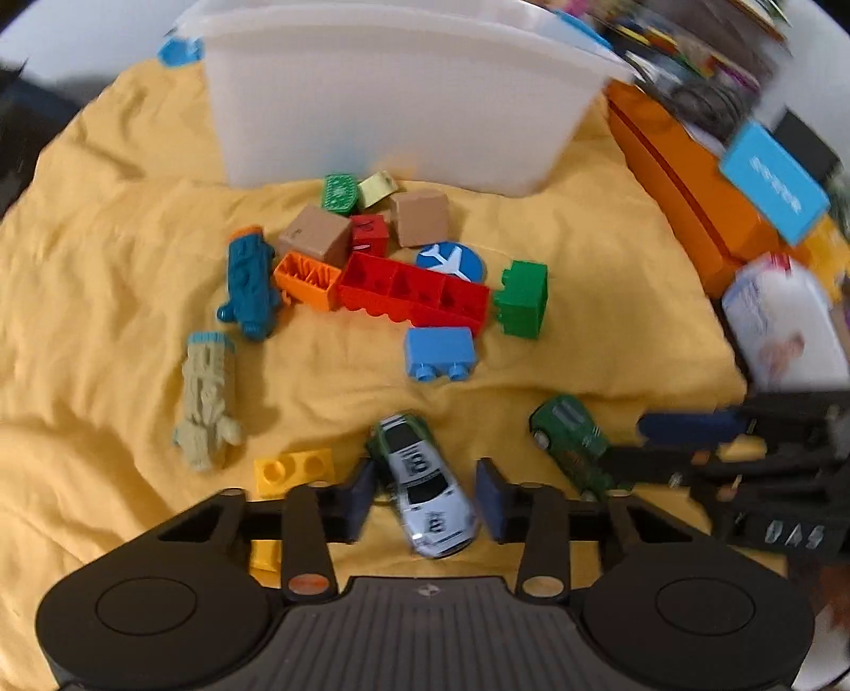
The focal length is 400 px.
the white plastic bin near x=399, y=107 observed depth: 18.5 centimetres
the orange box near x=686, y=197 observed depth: 28.8 centimetres
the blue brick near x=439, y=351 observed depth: 17.9 centimetres
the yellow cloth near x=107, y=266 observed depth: 17.1 centimetres
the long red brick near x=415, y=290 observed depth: 19.3 centimetres
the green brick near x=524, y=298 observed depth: 18.7 centimetres
